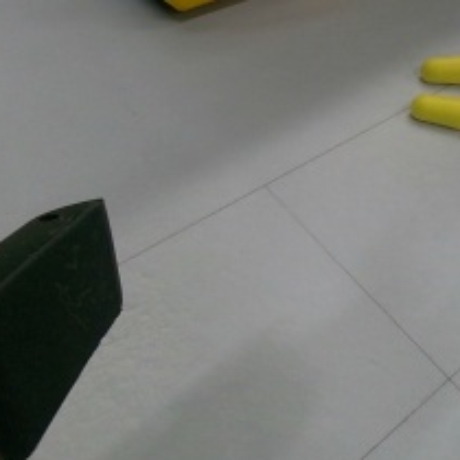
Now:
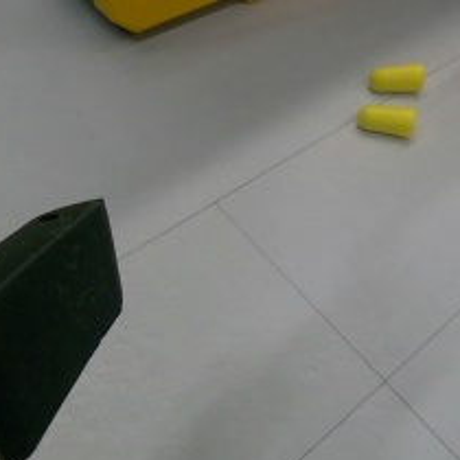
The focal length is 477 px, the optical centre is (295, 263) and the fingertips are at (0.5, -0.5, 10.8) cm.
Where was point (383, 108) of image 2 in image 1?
[439, 98]
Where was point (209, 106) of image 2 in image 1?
[256, 88]
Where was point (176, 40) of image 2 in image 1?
[222, 22]
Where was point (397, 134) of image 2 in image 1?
[451, 126]
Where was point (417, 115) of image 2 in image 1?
out of view
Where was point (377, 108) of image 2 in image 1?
[433, 98]
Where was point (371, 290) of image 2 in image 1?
[428, 281]
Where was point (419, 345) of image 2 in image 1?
out of view
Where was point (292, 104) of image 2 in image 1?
[342, 90]
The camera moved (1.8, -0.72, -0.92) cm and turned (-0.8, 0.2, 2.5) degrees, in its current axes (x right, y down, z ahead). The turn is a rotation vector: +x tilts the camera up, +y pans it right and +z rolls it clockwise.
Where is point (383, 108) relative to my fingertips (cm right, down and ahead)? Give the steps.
Match in image 1: (439, 98)
Lens distortion: small
Corrected for the turn = (439, 98) rotated by (0.8, -0.2, -2.5) degrees = (430, 85)
Parallax in x = 430 − 383 = 47 px
Pixels from centre = 430 − 295 = 135 px
Depth = (focal length × move right − pixels from centre × move ahead) ÷ parallax = (477 × 1.8 − 135 × (-0.92)) ÷ 47 = (858.6 − (-124.2)) ÷ 47 = 982.8 ÷ 47 = 20.9 cm
Right of the camera = (x − centre x) × depth ÷ focal length = (383 − 295) × 20.9 ÷ 477 = 3.9 cm
Down from the camera = (y − centre y) × depth ÷ focal length = (108 − 263) × 20.9 ÷ 477 = -6.8 cm
From the fingertips = (right, down, depth) − fingertips = (3.9, -6.8, 20.9) − (0.5, -0.5, 10.8) = (3.4, -6.3, 10.1) cm
Would closing now pinch that exact spot? no
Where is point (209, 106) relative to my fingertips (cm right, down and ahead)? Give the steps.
Match in image 1: (256, 88)
Lens distortion: small
Corrected for the turn = (256, 88) rotated by (0.8, -0.2, -2.5) degrees = (246, 82)
Parallax in x = 246 − 209 = 37 px
Pixels from centre = 246 − 295 = -49 px
Depth = (focal length × move right − pixels from centre × move ahead) ÷ parallax = (477 × 1.8 − (-49) × (-0.92)) ÷ 37 = (858.6 − 45.08) ÷ 37 = 813.52 ÷ 37 = 22.0 cm
Right of the camera = (x − centre x) × depth ÷ focal length = (209 − 295) × 22.0 ÷ 477 = -4.0 cm
Down from the camera = (y − centre y) × depth ÷ focal length = (106 − 263) × 22.0 ÷ 477 = -7.2 cm
From the fingertips = (right, down, depth) − fingertips = (-4.0, -7.2, 22.0) − (0.5, -0.5, 10.8) = (-4.5, -6.7, 11.2) cm
Would closing now pinch that exact spot? no
